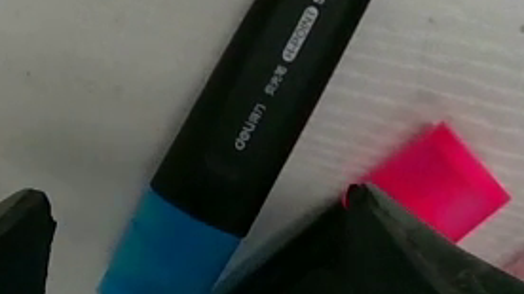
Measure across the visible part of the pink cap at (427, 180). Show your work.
Physical size ~ 2.7 cm
Opposite edges: (398, 147), (471, 230)
Size in the image = sqrt((471 - 398)**2 + (230 - 147)**2) = 111 px
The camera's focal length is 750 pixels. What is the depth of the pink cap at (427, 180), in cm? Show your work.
Depth = focal length * physical size / size in the image = 750 * 2.7 / 111 = 18.2 cm
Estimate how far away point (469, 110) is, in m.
0.190
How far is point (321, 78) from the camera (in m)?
0.183
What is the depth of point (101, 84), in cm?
19.4
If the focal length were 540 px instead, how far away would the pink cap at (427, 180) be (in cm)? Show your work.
Depth = focal length * physical size / size in the image = 540 * 2.7 / 111 = 13.1 cm
